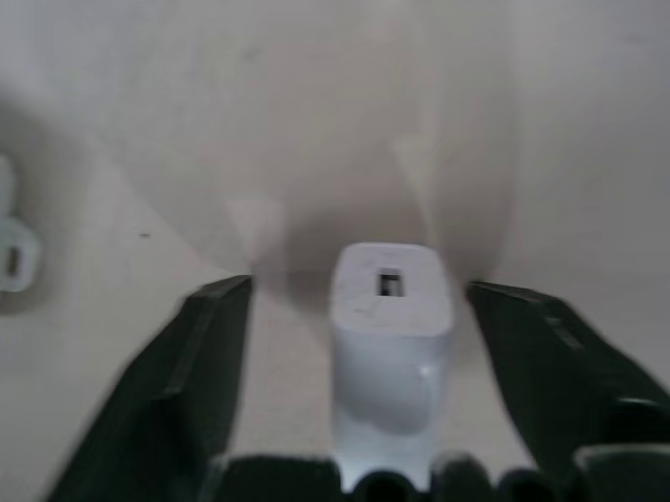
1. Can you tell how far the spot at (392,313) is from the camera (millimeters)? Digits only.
81
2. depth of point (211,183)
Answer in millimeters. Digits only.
105
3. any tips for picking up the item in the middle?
close the jaws evenly on its two smooth sides and squeeze gently so it doesn't slip or tip.
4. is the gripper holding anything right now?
it doesn't look like it, as there's a gap between each dark jaw and the object in the middle.
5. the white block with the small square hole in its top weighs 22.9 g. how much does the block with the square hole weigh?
22.9 g
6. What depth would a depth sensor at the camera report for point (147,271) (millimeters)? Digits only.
117
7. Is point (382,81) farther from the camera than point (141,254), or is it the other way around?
point (141,254)
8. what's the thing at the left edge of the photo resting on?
the white piece with a hole in it is on the pale, flat surface.
